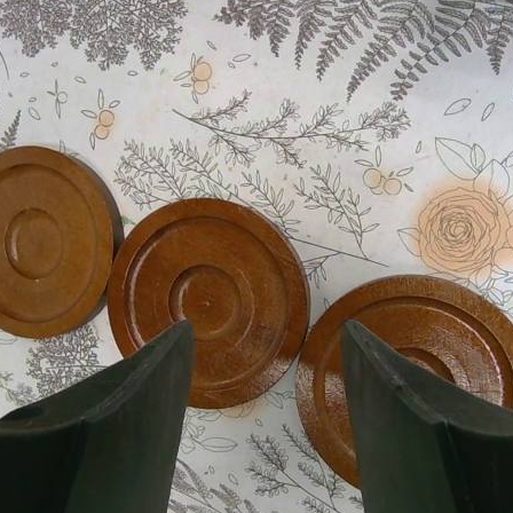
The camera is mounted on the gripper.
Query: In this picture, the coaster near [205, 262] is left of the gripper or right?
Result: Left.
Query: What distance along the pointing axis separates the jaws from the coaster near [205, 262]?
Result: 0.073 m.
